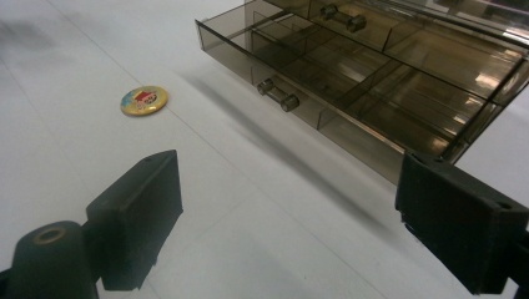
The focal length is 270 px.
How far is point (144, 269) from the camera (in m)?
0.07
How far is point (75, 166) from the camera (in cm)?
21.3
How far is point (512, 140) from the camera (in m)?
0.24
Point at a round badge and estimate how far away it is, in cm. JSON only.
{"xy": [144, 101], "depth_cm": 25.4}
